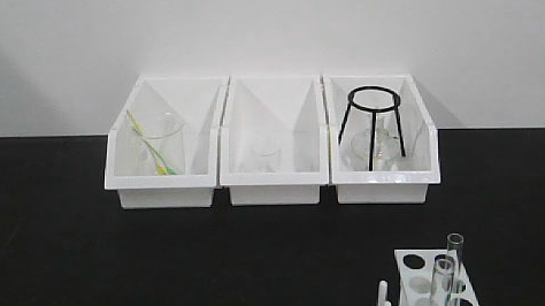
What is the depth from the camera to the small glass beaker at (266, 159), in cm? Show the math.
Actual size ≈ 5.1 cm
Opposite edges: (250, 159), (281, 159)
Size in the image = 281 - 250 = 31 px
Focal length ≈ 570 px
Distance from the camera = focal length × actual size / size in the image = 570 × 5.1 / 31 = 93.8 cm
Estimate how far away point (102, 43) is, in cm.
94.8
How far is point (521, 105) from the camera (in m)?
1.03
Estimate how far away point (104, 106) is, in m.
0.99
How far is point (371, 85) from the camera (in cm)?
97.5
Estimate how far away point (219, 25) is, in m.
0.94
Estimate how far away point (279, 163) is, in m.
0.92
